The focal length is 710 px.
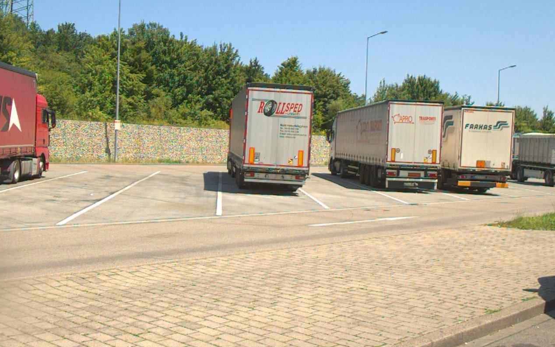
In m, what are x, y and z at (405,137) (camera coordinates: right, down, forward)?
(5.81, -1.58, 32.48)

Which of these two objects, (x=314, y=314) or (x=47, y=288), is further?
(x=47, y=288)

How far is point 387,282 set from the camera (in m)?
8.40

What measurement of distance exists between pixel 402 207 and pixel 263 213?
5880mm

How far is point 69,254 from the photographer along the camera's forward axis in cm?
1032

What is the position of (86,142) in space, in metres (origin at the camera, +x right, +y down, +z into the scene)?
(-12.70, -1.93, 46.30)

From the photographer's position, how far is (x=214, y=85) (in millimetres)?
59505

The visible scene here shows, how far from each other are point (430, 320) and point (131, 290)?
2.96 m

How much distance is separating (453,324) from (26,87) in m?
22.8

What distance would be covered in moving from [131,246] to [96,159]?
36340 mm

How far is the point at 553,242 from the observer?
505 inches

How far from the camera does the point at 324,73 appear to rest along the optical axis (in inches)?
2888

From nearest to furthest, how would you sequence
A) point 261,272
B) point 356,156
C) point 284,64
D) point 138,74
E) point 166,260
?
point 261,272 < point 166,260 < point 356,156 < point 138,74 < point 284,64

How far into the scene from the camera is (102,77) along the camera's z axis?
5050 centimetres

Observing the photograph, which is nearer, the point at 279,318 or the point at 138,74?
the point at 279,318

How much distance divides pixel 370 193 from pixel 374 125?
239 inches

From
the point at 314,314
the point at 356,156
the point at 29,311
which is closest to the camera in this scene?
the point at 29,311

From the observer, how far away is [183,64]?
57569 millimetres

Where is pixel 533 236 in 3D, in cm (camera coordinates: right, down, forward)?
(478, 113, 1358)

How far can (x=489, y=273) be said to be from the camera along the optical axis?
30.4ft

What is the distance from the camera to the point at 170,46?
57.5m

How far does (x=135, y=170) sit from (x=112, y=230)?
25.6 metres

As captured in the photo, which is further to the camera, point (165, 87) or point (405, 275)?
point (165, 87)
